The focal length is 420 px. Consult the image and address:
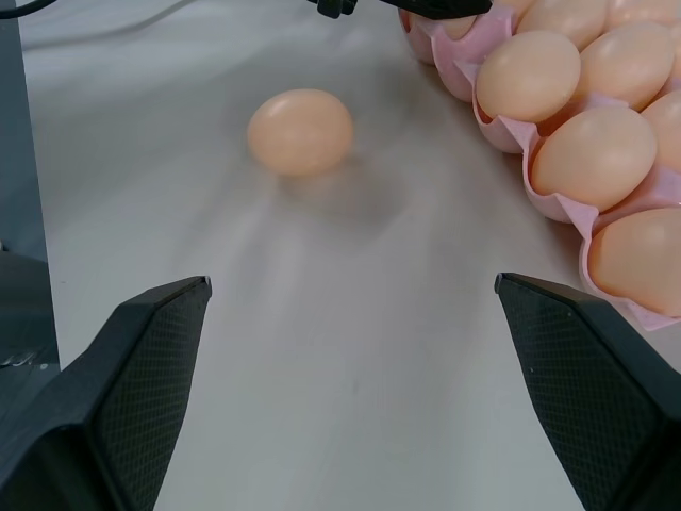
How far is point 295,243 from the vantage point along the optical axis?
0.20m

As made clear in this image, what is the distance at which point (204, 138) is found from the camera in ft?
0.77

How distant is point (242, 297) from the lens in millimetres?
181

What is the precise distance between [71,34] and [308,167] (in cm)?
23.5

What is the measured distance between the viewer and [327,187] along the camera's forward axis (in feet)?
0.71

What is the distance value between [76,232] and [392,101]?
0.19 meters

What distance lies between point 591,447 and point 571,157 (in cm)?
14.0

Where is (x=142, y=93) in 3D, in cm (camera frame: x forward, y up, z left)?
(26.1, 10.1, 12.0)

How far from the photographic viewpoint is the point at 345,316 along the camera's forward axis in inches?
6.91

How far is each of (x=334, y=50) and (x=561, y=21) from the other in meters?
0.14

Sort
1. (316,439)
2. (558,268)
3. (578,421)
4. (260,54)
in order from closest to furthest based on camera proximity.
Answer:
1. (578,421)
2. (316,439)
3. (558,268)
4. (260,54)

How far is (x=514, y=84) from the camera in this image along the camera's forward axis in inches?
7.44

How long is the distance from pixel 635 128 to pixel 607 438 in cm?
14.8

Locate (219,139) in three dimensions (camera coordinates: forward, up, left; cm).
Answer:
(23.6, 6.4, 6.4)

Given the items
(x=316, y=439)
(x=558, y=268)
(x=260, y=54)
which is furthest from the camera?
(x=260, y=54)

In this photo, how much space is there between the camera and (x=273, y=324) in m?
0.17

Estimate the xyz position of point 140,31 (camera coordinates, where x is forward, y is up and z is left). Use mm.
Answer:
(306, 163, 142)

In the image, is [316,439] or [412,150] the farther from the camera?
[412,150]

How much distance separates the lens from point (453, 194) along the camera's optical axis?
0.21 metres

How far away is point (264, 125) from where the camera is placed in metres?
0.20

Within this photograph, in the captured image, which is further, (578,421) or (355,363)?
(355,363)

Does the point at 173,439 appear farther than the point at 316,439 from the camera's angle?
No

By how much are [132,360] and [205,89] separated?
0.24 metres
